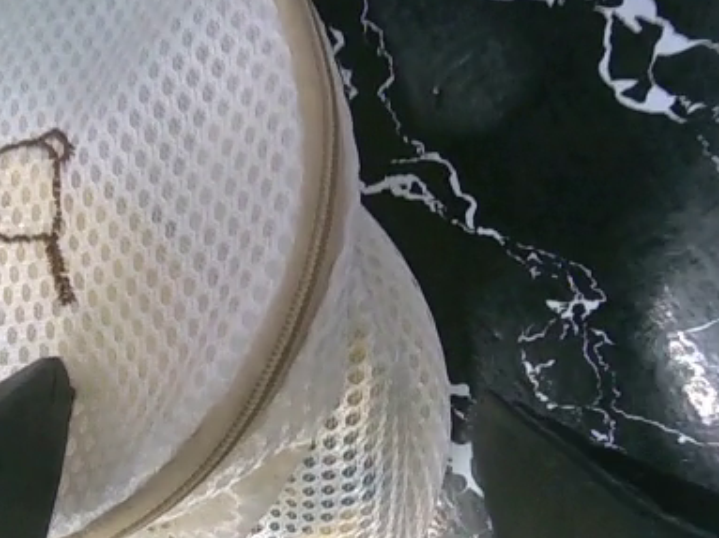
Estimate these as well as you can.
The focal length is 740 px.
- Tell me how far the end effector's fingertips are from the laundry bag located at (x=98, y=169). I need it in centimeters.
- Close to 5.9 cm.
